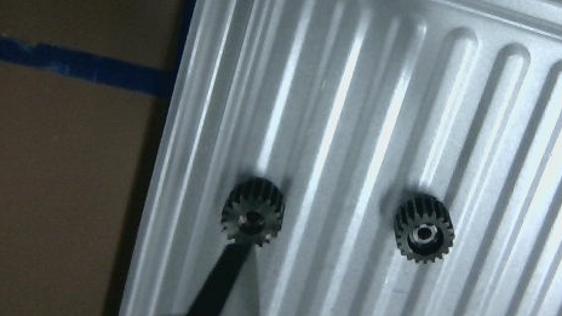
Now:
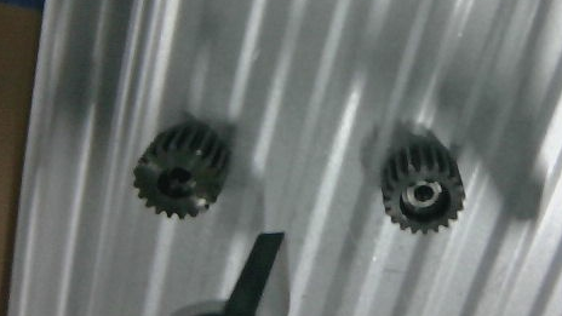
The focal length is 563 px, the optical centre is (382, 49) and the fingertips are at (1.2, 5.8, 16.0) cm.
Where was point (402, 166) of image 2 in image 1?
[410, 213]
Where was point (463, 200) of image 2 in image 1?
[452, 239]
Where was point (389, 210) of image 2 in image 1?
[400, 245]
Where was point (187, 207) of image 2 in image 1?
[256, 240]
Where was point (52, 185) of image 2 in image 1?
[158, 222]
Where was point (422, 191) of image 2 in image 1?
[423, 231]
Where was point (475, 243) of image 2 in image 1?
[461, 272]
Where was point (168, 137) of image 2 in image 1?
[247, 189]
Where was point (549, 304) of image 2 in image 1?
out of view
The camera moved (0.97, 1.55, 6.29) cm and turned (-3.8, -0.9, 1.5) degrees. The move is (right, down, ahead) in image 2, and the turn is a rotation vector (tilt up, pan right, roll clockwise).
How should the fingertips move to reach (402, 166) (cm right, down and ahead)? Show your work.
Match in image 1: (410, 213)
Lens distortion: small
Without the rotation = (410, 213) rotated by (3.8, 0.9, -1.5) degrees = (422, 172)
Disparity in x = 422 - 402 = 20 px
Pixels from centre = 422 - 382 = 40 px
Depth = (focal length * move right - pixels from centre * move ahead) / disparity = (563 * 0.97 - 40 * 6.29) / 20 = (546.11 - 251.6) / 20 = 294.51 / 20 = 14.7 cm
Right of the camera = (x - centre x) * depth / focal length = (402 - 382) * 14.7 / 563 = 0.5 cm
Down from the camera = (y - centre y) * depth / focal length = (166 - 49) * 14.7 / 563 = 3.1 cm
From the fingertips = (right, down, depth) - fingertips = (0.5, 3.1, 14.7) - (1.2, 5.8, 16.0) = (-0.7, -2.7, -1.3) cm
Between the fingers? no
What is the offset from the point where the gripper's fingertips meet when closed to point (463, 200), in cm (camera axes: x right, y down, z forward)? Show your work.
Match in image 1: (452, 239)
Lens distortion: small
Without the rotation = (452, 239) rotated by (3.8, 0.9, -1.5) degrees = (464, 197)
Disparity in y = 197 - 200 = -3 px, too small to triangulate
Estimated depth ~ 14.7 cm
Right of the camera = (x - centre x) * depth / focal length = (463 - 382) * 14.7 / 563 = 2.1 cm
Down from the camera = (y - centre y) * depth / focal length = (200 - 49) * 14.7 / 563 = 3.9 cm
From the fingertips = (right, down, depth) - fingertips = (2.1, 3.9, 14.7) - (1.2, 5.8, 16.0) = (0.9, -1.9, -1.3) cm
Between the fingers? no
